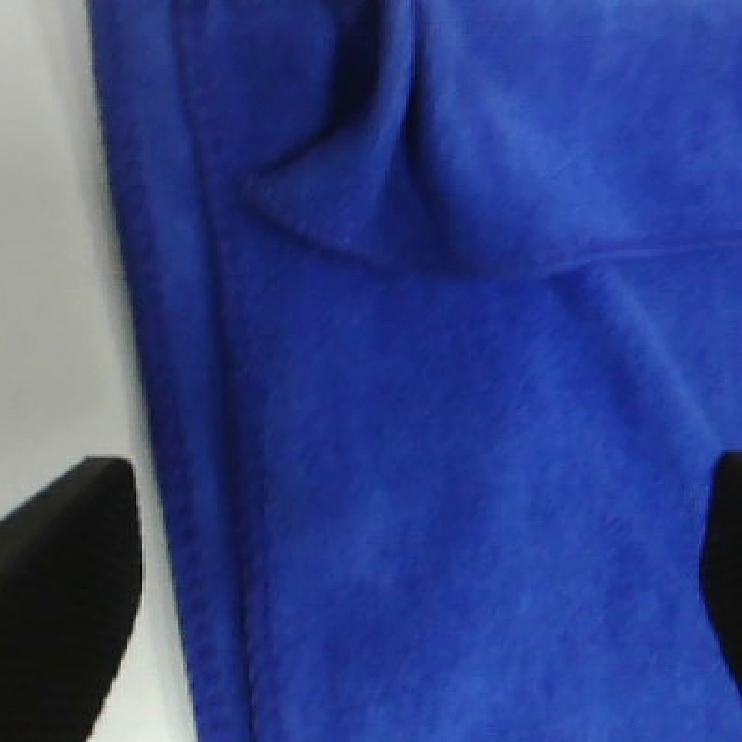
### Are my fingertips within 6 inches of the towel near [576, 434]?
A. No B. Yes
B

